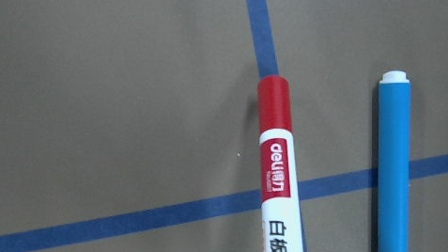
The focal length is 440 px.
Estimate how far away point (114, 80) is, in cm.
20.8
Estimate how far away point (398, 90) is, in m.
0.217
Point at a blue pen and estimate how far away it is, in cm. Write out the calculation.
Pixel: (394, 86)
Endpoints: (377, 201), (407, 201)
Span in the image = 407 − 377 = 30 px
True span ≈ 1.5 cm
Depth = focal length × true span / span in the image = 440 × 1.5 / 30 = 22.0 cm
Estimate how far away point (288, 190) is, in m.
0.166
